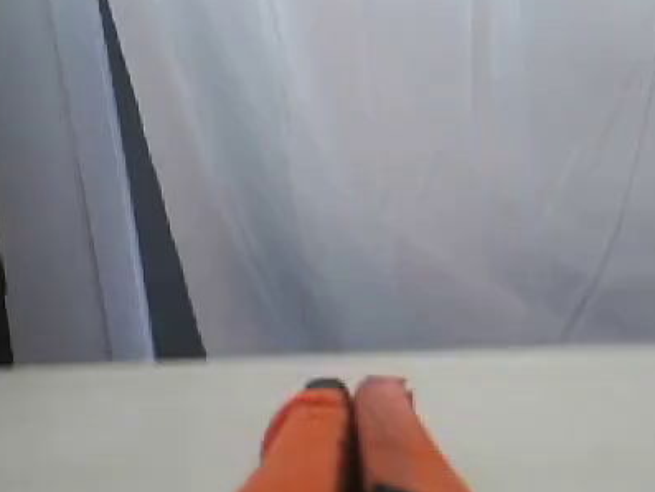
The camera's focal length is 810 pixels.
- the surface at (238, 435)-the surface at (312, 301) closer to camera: the surface at (238, 435)
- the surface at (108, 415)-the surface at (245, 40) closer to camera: the surface at (108, 415)
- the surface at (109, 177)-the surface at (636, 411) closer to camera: the surface at (636, 411)
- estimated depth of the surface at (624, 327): 34 inches
